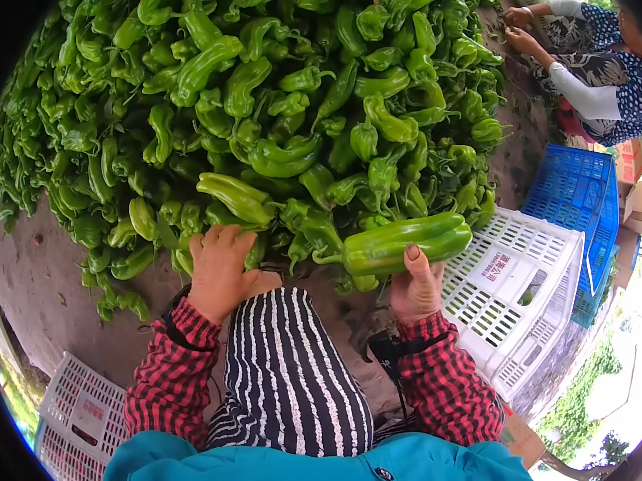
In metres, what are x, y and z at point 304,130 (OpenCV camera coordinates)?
(-0.030, -0.185, 0.388)

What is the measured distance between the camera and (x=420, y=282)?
0.25 meters

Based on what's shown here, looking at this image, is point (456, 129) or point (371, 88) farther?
point (456, 129)

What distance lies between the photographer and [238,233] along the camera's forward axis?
12.79 inches

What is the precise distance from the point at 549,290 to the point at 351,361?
23.29 inches

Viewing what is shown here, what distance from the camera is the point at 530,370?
0.57m

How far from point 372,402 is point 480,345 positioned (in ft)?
1.92

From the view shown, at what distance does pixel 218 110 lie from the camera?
0.31 m

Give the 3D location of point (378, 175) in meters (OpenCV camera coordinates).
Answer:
(0.085, -0.098, 0.355)

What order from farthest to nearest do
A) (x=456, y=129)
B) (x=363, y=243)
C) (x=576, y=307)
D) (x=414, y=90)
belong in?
(x=576, y=307), (x=456, y=129), (x=414, y=90), (x=363, y=243)

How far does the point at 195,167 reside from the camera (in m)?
0.42

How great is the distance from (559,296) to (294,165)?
912 millimetres

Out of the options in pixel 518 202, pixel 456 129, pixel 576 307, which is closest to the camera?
pixel 456 129

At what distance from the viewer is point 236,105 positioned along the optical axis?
29.6cm

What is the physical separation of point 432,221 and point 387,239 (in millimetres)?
55

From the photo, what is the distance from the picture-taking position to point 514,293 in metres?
0.40

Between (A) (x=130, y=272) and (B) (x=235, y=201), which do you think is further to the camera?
(A) (x=130, y=272)

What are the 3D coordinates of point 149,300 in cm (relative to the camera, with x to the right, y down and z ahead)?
(-43.0, 14.4, 49.1)

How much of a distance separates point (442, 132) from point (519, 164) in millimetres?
406

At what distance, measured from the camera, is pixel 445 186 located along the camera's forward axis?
45.3cm

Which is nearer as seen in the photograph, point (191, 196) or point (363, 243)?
point (363, 243)

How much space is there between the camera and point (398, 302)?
294 millimetres

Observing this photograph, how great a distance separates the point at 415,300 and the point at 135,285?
61.7 centimetres
